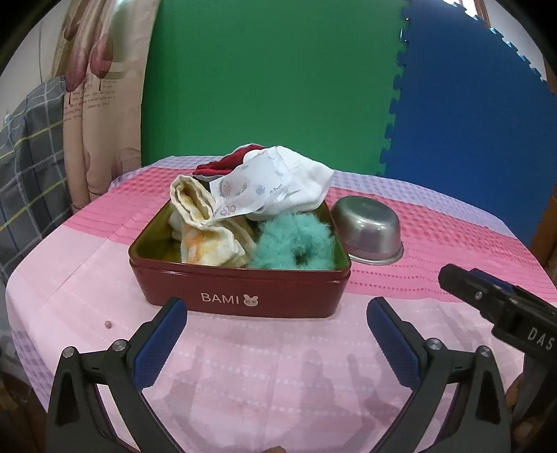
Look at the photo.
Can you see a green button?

no

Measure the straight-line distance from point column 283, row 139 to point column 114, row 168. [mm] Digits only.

515

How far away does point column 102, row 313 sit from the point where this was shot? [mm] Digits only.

137

